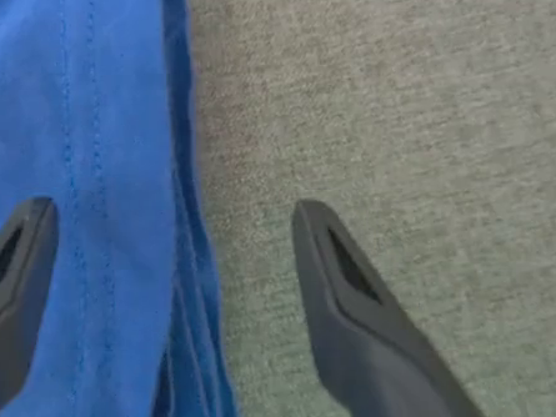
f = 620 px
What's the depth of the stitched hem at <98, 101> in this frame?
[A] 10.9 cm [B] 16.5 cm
A
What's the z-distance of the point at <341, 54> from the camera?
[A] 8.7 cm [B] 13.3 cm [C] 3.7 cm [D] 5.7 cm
B
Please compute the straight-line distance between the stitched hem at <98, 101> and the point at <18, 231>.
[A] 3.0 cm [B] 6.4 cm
A
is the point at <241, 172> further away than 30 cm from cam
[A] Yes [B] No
B
